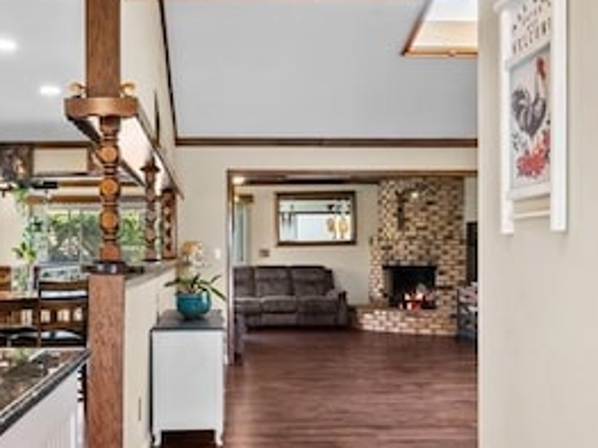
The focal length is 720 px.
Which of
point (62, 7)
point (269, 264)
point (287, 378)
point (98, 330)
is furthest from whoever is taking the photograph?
point (269, 264)

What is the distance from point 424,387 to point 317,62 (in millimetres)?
2772

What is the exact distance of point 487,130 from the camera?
86.0 inches

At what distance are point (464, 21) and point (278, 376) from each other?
335cm

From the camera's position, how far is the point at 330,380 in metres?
6.27

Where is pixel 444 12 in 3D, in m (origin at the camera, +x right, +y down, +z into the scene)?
(0.99, -1.46, 5.19)

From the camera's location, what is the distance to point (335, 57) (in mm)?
5774

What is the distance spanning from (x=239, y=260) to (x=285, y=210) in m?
1.10

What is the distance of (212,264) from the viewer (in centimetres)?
734

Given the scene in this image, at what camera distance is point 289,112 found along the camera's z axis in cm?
671

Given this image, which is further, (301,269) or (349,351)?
(301,269)

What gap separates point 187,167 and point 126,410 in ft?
14.7

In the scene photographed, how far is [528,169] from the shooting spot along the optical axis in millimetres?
1853

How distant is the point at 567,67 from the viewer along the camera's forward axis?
5.51 feet

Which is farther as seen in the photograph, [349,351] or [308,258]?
[308,258]

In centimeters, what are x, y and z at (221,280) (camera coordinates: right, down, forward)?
(-83, 61, 749)

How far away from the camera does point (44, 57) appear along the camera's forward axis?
4330 millimetres

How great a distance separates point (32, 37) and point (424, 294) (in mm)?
7597

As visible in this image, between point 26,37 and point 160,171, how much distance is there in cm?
141

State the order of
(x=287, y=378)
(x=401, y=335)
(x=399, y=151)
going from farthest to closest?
(x=401, y=335), (x=399, y=151), (x=287, y=378)

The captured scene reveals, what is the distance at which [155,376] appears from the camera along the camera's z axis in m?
4.17

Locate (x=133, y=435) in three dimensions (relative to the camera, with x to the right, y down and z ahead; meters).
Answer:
(-0.82, 1.04, 3.41)

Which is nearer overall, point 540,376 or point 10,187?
point 540,376
